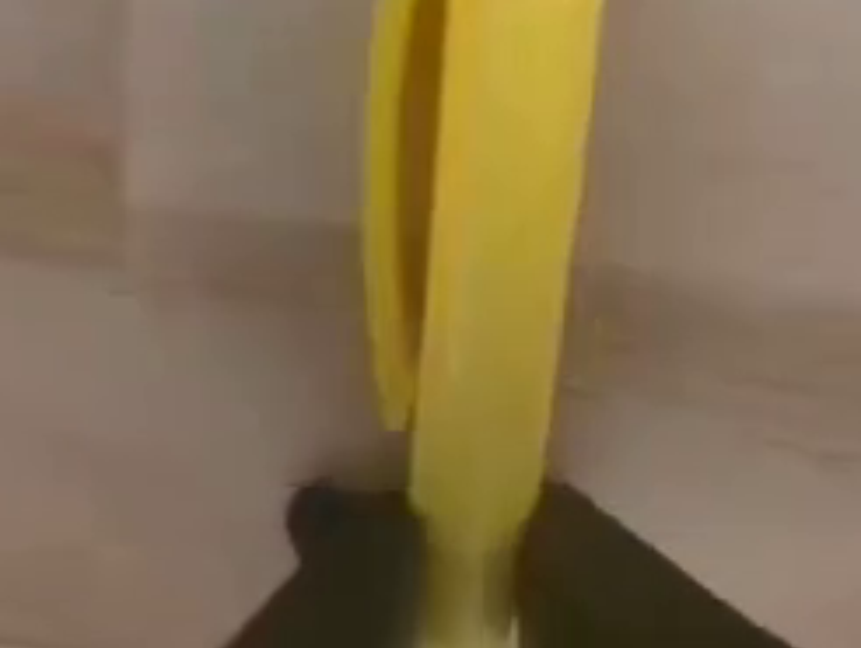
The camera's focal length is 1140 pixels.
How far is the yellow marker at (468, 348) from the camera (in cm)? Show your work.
Actual span ≈ 1.6 cm
Edges: (366, 335), (557, 360)
Span in pixels = √((557 − 366)² + (360 − 335)²) = 193 px
Distance from the camera = focal length × actual span ÷ span in pixels = 1140 × 1.6 ÷ 193 = 9.5 cm
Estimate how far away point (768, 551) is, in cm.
10.7
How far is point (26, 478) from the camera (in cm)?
10.5
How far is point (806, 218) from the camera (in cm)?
9.0
